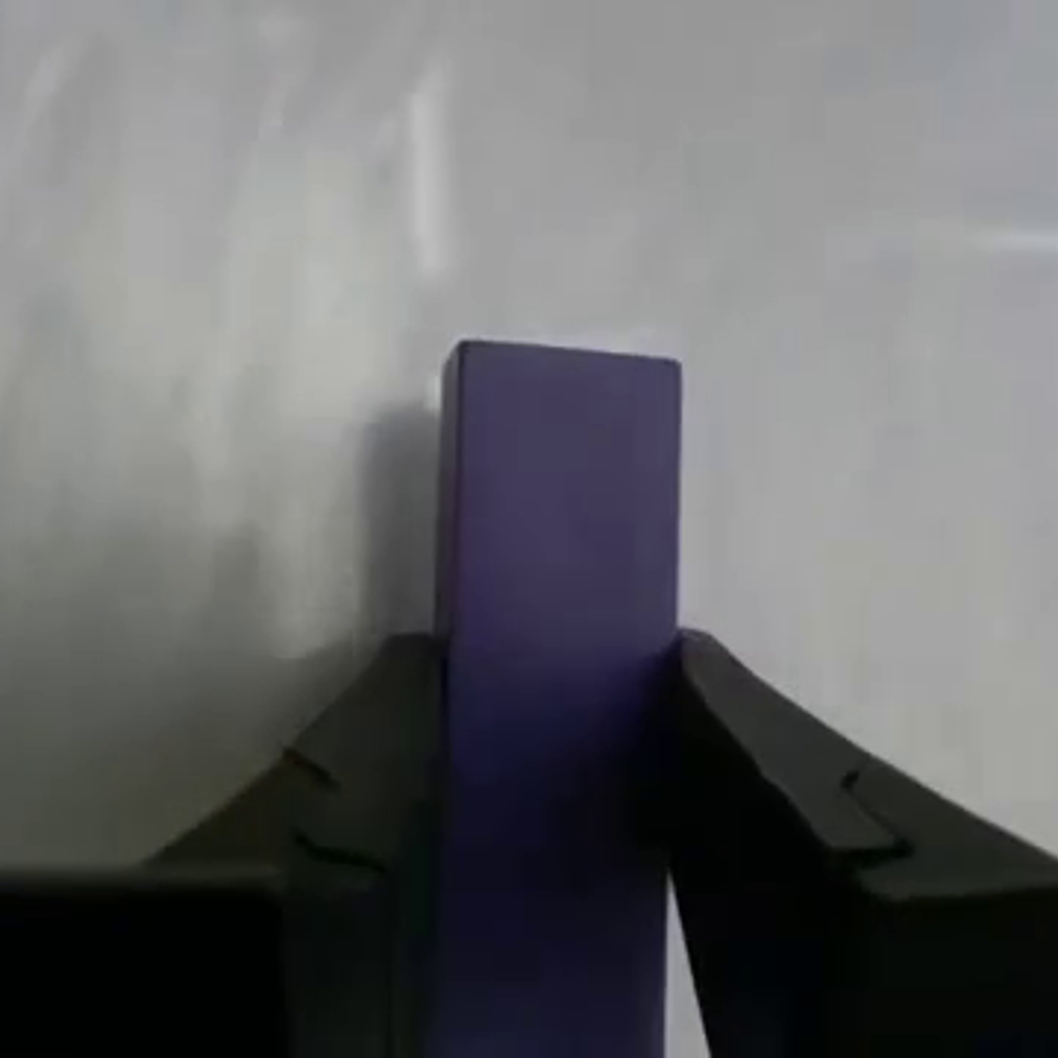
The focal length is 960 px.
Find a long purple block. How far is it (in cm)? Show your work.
Pixel: (559, 445)
Edges: (448, 700), (654, 704)
Size in pixels = sqrt((654 - 448)^2 + (704 - 700)^2) = 206 px
Real size ≈ 2.1 cm
Depth = focal length * real size / size in pixels = 960 * 2.1 / 206 = 9.8 cm
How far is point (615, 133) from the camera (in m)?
0.136
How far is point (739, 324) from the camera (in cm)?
13.8
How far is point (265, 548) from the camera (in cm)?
11.5
